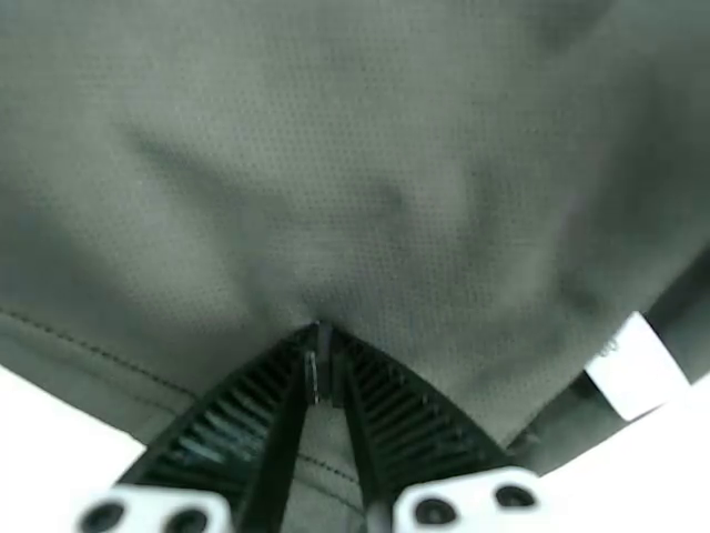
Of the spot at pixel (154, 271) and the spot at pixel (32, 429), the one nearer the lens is the spot at pixel (154, 271).
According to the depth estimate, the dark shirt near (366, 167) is 10.3 centimetres from the camera.
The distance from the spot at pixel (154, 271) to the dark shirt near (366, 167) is 5.4 centimetres.
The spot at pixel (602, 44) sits 10.3 centimetres from the camera.
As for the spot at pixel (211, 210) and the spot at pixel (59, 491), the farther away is the spot at pixel (59, 491).
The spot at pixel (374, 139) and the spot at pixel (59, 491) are 14.0 centimetres apart.
